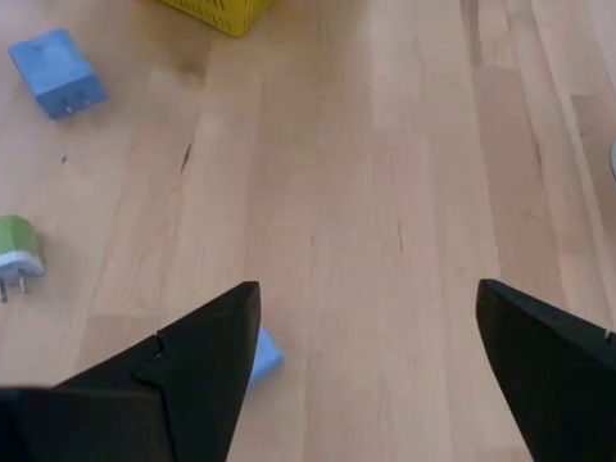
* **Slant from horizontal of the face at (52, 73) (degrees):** 1
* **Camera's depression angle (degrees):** 67
